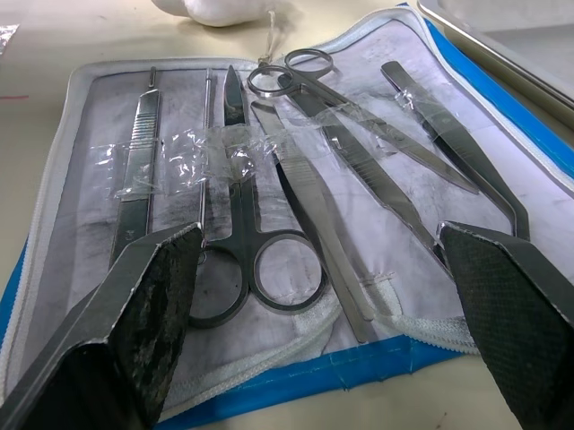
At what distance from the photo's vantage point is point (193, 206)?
0.372 ft

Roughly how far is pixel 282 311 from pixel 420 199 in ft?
0.192

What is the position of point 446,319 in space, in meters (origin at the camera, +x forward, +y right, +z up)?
(0.087, 0.040, -0.026)

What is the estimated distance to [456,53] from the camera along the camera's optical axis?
0.608 feet

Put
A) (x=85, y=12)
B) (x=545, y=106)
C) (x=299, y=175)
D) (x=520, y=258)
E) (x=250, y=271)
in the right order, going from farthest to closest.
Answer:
(x=85, y=12) → (x=545, y=106) → (x=299, y=175) → (x=250, y=271) → (x=520, y=258)

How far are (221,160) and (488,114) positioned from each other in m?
0.111

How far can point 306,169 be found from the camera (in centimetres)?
12.4

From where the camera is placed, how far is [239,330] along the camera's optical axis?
89 mm

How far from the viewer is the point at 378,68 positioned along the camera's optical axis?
17.5cm

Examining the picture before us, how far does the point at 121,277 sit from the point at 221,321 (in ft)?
0.105

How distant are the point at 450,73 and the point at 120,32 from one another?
194mm

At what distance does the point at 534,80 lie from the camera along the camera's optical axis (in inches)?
6.43

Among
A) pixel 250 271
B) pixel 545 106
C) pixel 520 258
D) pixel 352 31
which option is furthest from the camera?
pixel 352 31

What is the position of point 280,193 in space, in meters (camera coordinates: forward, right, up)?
(0.117, -0.002, 0.006)

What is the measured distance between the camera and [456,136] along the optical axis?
0.132 metres

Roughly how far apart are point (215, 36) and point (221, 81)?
0.207ft

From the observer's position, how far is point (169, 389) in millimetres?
76

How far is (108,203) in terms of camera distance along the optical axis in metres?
0.113

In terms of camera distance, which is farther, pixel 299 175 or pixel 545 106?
pixel 545 106

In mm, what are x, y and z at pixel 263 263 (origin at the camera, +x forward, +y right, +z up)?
(101, -7, -14)

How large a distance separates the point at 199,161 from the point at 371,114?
7.3cm

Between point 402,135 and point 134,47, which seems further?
point 134,47

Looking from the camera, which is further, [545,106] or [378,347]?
[545,106]
